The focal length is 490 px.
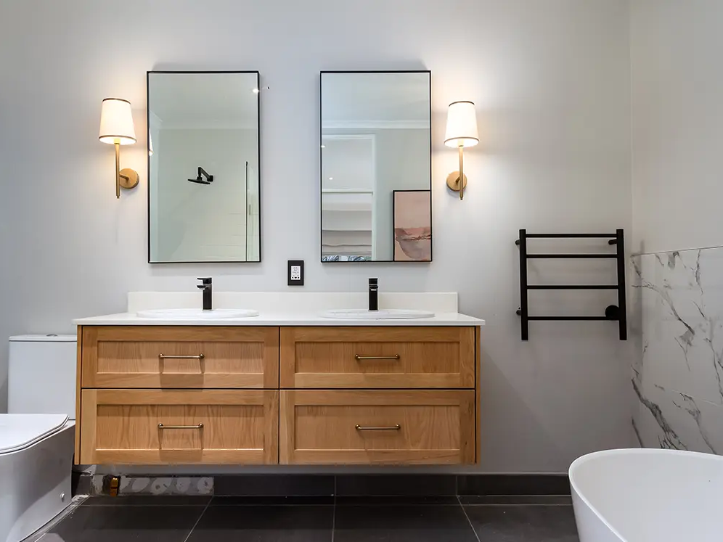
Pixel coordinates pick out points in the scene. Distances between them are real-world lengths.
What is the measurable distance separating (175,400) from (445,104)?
1.71 metres

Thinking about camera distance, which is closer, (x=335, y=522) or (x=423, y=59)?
(x=335, y=522)

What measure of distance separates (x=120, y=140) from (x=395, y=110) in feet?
4.06

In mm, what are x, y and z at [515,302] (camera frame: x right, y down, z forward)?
(703, 146, 2282)

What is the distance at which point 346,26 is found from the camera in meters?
2.28

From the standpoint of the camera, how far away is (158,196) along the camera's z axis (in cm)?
223

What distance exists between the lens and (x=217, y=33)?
226 cm

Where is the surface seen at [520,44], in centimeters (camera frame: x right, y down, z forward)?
(73, -105, 230)

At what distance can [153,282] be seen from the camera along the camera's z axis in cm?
223

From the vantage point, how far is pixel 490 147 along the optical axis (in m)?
2.30

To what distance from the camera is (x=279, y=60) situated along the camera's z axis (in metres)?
2.27

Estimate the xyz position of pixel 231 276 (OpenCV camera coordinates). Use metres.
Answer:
(-0.60, 0.03, 2.25)

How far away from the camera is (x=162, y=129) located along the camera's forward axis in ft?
7.33

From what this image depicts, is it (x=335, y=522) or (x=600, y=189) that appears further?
(x=600, y=189)

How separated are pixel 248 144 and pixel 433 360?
4.19 feet

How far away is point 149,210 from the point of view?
2.22 m

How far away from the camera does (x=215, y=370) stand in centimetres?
174

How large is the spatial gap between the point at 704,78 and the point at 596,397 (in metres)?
1.36

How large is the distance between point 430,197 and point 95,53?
5.54 ft

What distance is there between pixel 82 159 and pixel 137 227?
403 mm
